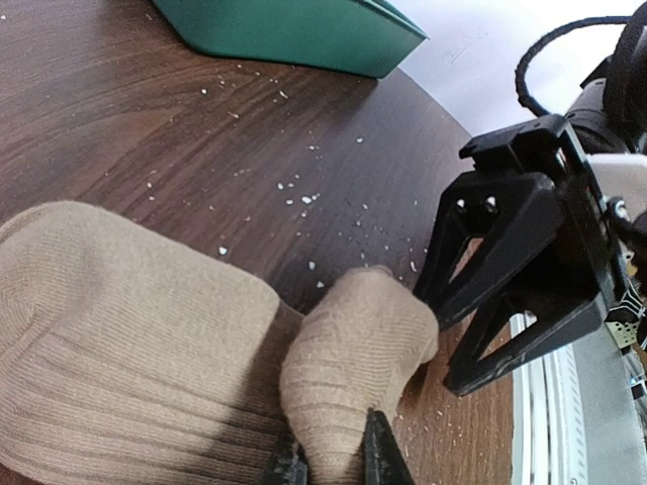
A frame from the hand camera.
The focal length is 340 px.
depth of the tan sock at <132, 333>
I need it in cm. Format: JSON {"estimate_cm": 7.8}
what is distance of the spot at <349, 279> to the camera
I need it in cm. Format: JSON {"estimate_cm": 10.8}
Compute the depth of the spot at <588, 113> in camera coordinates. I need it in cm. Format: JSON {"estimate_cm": 13.9}
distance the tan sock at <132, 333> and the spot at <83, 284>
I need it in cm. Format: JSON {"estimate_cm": 1.9}
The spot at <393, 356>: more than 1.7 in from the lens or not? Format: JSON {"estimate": true}
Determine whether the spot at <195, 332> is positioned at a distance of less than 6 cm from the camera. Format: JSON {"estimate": false}
